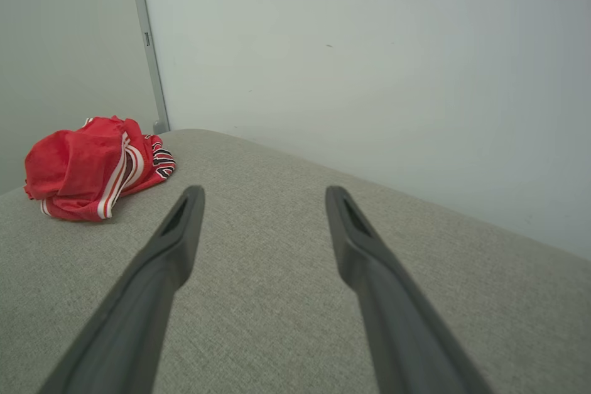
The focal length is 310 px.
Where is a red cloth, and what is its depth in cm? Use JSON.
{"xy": [94, 163], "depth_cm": 35.8}
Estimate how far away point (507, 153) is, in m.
0.44
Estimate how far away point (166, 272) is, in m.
0.08
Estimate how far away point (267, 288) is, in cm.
27.2
